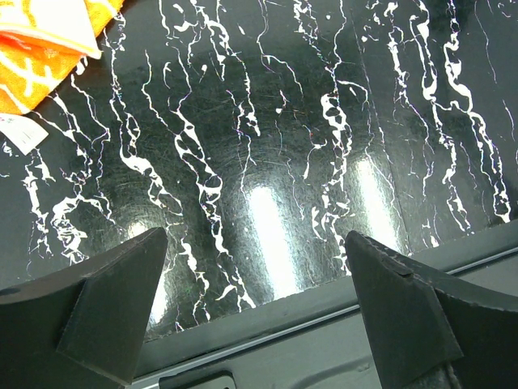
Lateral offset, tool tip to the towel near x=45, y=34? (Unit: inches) 7.2 in to the left.
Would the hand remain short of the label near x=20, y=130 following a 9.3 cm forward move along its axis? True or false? True.
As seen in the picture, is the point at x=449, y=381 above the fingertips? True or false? False.
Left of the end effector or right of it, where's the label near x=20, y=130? Left.
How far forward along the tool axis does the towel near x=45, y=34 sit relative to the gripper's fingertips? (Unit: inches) 7.7 in.
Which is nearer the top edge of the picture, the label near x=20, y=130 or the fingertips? The label near x=20, y=130.
